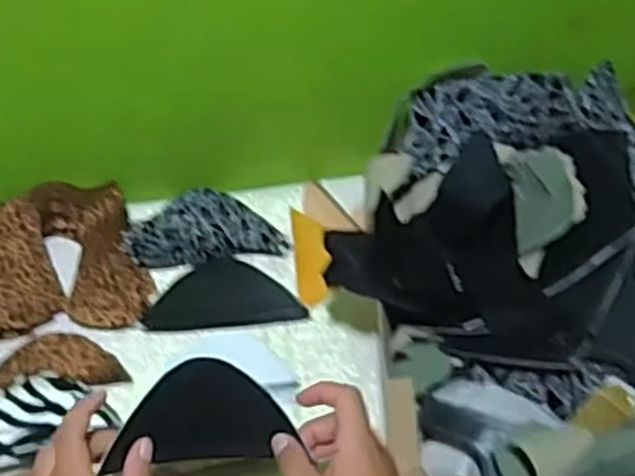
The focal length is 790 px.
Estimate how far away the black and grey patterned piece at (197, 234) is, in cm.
74.5
